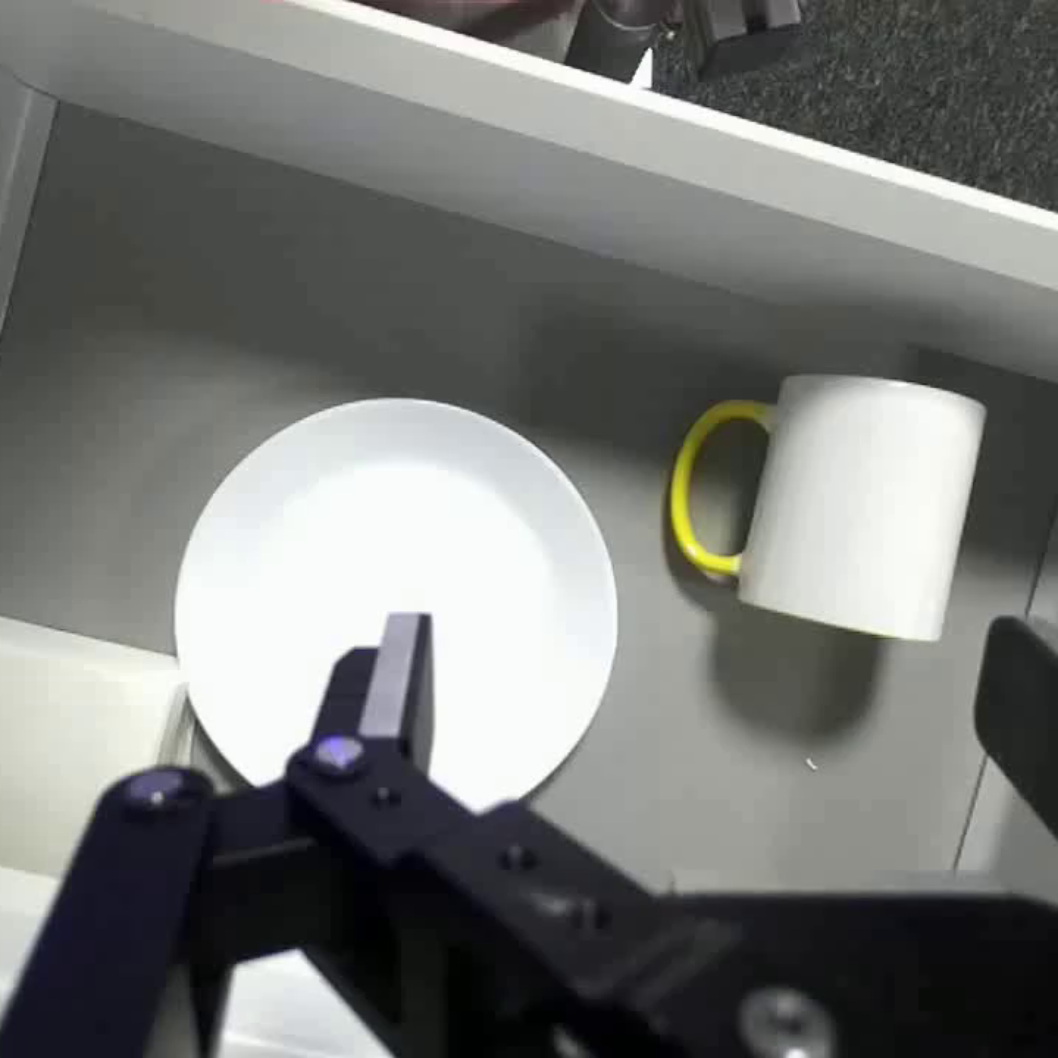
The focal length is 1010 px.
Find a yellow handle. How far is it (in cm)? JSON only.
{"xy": [681, 500], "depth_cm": 44.5}
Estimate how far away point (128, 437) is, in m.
0.44
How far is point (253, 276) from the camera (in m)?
0.44
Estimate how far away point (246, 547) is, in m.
0.44
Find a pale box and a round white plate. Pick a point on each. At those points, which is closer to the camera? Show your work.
Pale box: at (3, 720), depth ~ 39.8 cm
Round white plate: at (400, 515), depth ~ 44.7 cm
Comparison: 39.8 < 44.7
Closer to the camera: pale box
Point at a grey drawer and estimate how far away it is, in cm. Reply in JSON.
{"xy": [165, 279], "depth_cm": 43.6}
